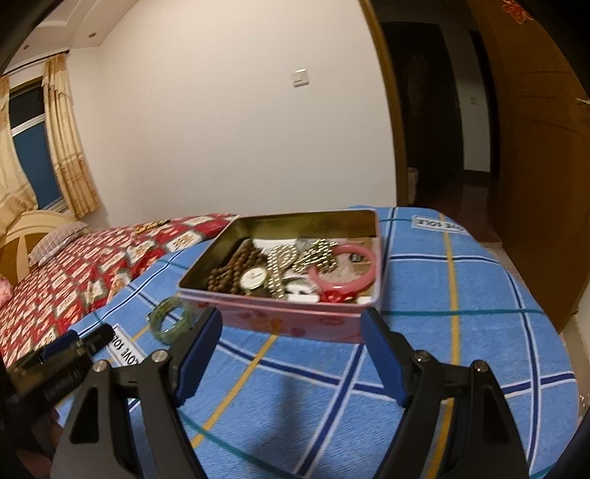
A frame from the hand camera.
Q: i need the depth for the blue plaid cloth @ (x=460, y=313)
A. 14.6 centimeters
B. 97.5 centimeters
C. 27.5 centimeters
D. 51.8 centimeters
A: A
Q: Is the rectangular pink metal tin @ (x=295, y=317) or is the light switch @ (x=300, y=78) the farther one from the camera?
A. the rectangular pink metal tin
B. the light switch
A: B
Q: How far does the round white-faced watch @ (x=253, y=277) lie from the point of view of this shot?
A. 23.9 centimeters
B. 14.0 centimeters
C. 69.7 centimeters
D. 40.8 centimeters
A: A
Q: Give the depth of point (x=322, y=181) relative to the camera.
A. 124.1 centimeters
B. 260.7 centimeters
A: A
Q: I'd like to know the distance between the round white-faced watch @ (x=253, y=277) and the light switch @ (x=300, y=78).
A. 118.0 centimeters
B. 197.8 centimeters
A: A
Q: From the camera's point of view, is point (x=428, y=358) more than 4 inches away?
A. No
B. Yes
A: A
